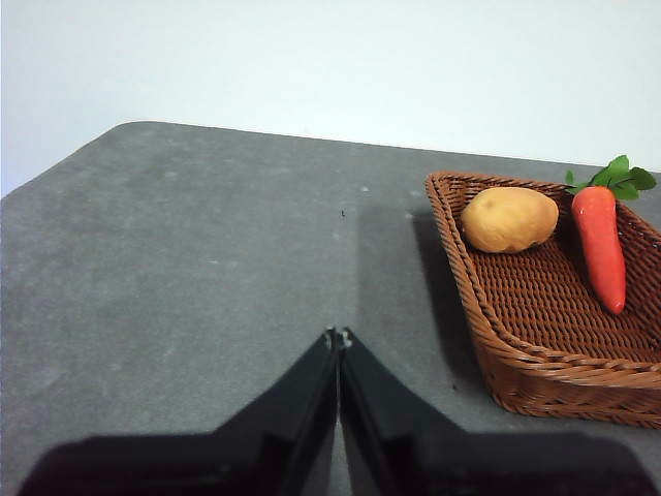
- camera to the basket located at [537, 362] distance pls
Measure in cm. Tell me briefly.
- I'd estimate 23.9 centimetres.
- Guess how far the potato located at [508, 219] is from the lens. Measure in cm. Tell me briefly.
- Approximately 41.6 centimetres.
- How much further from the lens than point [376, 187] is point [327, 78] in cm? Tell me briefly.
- By about 10.8 centimetres.
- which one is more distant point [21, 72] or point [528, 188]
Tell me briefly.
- Point [21, 72], by depth.
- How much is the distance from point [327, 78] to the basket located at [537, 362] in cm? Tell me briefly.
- I get 56.6 centimetres.
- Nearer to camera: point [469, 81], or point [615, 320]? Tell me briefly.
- Point [615, 320] is closer to the camera.
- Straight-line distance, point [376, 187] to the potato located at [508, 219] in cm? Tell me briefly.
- About 20.8 centimetres, straight-line.
